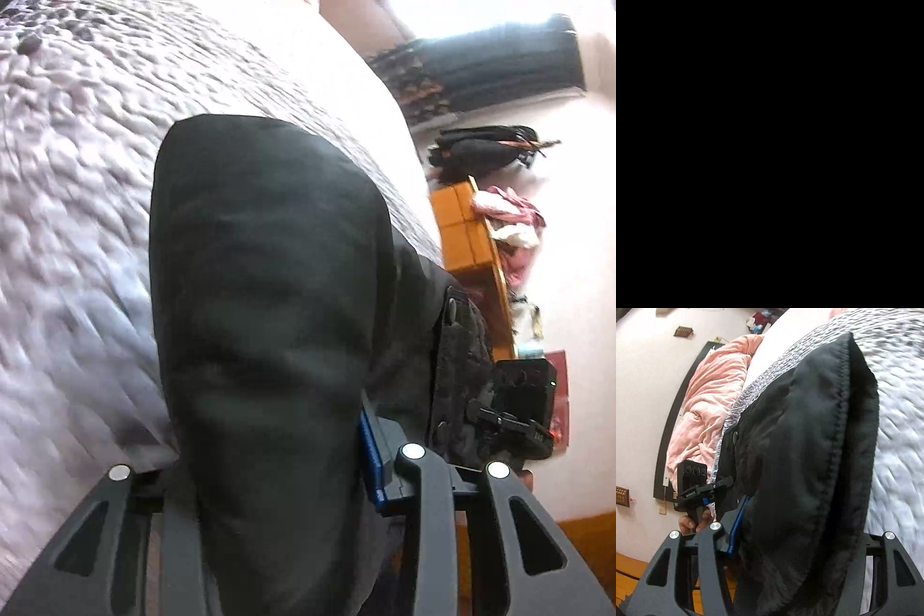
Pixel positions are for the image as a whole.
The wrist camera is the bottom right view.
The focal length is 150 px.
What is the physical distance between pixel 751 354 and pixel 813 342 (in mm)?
946

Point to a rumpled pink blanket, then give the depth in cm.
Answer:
(710, 398), 80.7 cm

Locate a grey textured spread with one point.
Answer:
[923, 450]

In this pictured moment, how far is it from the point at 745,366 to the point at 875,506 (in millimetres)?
1197

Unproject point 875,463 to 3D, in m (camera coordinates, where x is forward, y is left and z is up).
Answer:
(0.155, -0.138, -0.001)

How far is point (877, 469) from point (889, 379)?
143 mm

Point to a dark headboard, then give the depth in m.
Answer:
[670,431], 1.225 m

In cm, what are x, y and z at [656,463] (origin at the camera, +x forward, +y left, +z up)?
(116.2, 117.4, -0.8)

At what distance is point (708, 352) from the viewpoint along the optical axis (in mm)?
1349

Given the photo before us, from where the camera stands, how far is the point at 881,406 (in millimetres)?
151

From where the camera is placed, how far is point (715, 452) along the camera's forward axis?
745mm

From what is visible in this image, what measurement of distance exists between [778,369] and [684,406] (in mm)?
1291

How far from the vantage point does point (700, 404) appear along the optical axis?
2.604ft

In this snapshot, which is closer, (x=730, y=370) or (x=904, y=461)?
(x=904, y=461)

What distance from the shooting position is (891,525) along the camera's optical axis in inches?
4.55

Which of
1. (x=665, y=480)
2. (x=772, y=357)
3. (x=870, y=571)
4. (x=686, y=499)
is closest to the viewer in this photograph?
(x=870, y=571)

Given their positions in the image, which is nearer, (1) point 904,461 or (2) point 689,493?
(1) point 904,461

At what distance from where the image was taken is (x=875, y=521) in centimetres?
13.6

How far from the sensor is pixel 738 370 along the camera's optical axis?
3.005 feet

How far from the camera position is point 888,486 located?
5.22 inches
